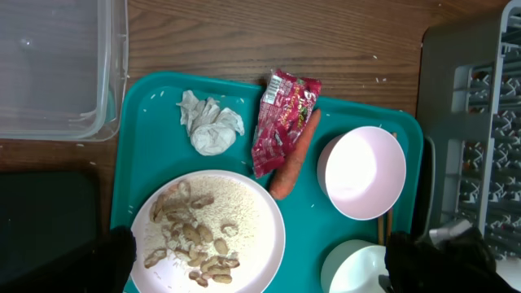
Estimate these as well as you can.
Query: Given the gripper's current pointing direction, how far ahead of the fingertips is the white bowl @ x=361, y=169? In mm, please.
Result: 257 mm
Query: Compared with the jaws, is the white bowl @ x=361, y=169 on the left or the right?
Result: right
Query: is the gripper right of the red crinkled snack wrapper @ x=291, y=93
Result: no
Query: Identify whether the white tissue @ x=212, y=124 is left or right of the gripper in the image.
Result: left
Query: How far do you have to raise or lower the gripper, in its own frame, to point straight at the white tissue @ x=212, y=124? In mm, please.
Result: down by 36 mm
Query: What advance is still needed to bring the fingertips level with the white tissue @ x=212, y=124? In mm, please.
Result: 207 mm
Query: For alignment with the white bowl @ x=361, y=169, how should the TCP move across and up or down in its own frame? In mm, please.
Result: right by 145 mm and down by 124 mm
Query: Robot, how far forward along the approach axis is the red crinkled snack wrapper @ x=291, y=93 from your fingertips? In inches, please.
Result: 9.5 in
